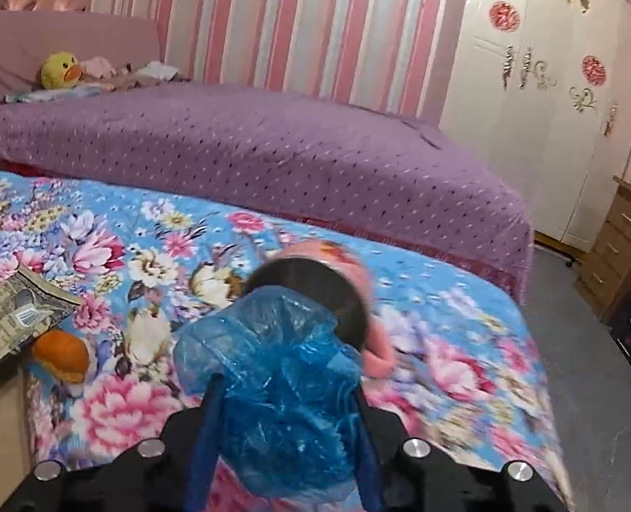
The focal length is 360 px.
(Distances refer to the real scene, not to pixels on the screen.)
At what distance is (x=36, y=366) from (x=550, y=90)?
2662 mm

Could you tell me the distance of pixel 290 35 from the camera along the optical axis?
239.6cm

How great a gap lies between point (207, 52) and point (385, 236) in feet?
8.184

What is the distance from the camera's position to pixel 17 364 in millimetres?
153

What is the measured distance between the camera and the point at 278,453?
9.4 centimetres

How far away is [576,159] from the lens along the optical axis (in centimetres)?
195.9

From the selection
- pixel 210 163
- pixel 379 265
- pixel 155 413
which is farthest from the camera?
pixel 210 163

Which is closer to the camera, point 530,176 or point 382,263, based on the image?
point 382,263

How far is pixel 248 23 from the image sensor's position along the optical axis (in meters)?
2.364

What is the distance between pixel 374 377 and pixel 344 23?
9.228 ft

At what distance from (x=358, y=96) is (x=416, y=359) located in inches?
106.38

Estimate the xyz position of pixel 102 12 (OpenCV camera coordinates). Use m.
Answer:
(-1.415, -1.775, 1.738)

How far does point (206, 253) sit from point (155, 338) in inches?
3.89

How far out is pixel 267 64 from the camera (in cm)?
252.2

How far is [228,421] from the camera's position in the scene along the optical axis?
0.099 m

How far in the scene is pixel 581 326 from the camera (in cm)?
140.2

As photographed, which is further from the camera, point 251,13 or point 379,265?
point 251,13

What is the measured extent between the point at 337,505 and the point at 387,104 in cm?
282.6

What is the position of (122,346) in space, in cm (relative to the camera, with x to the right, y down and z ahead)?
(-12.2, 5.6, 19.9)

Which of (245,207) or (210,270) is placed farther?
(245,207)

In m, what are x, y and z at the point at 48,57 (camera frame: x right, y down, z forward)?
(-1.410, -1.151, 1.324)

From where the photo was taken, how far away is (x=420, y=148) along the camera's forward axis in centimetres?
113.1

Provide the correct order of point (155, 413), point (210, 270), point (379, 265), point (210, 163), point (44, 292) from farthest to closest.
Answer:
point (210, 163) → point (379, 265) → point (210, 270) → point (44, 292) → point (155, 413)
